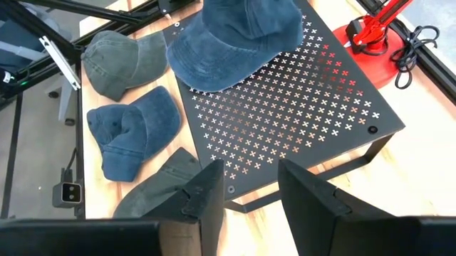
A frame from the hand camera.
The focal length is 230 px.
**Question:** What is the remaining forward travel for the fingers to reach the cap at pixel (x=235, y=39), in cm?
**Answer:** I'd say 22.3 cm.

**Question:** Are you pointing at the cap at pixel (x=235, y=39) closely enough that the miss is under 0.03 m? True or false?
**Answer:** false

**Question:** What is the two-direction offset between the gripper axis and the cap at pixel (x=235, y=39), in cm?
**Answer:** Shift 0.7 cm left and 5.7 cm up.

